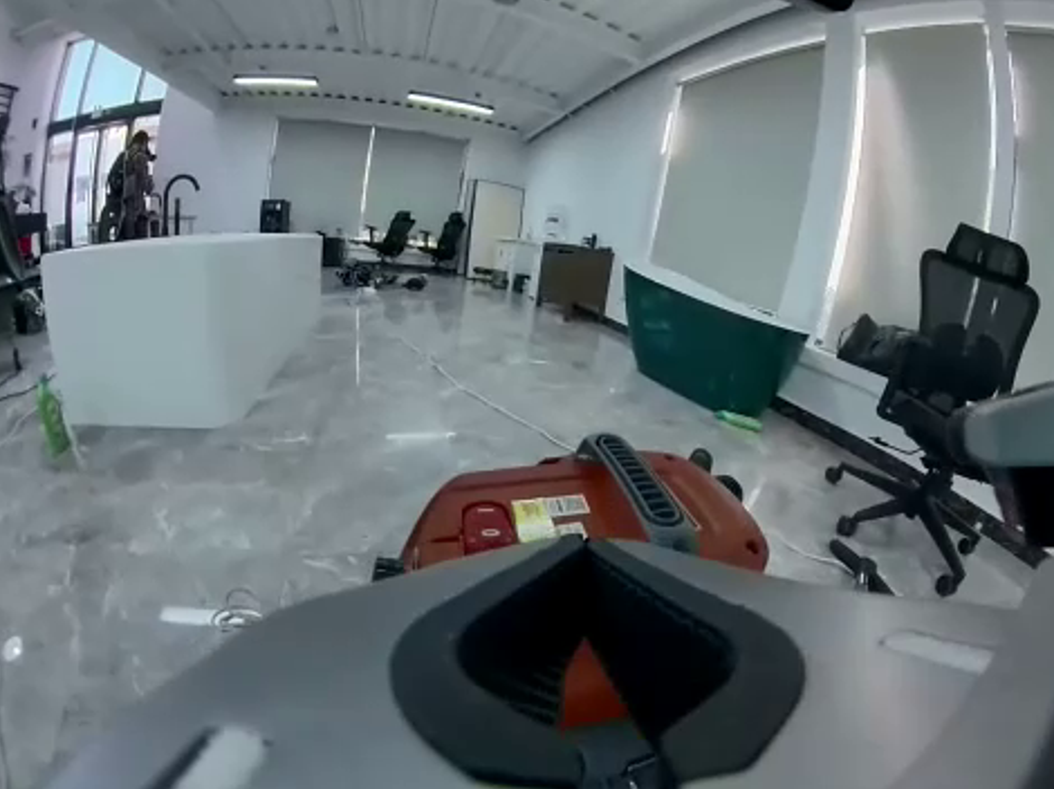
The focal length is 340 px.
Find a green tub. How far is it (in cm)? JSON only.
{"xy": [707, 344], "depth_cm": 165.9}
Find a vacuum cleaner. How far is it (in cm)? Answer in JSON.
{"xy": [579, 509], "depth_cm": 24.0}
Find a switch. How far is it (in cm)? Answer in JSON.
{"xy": [483, 523], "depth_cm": 20.8}
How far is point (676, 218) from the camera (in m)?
2.896
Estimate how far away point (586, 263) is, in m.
3.454
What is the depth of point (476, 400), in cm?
135.2
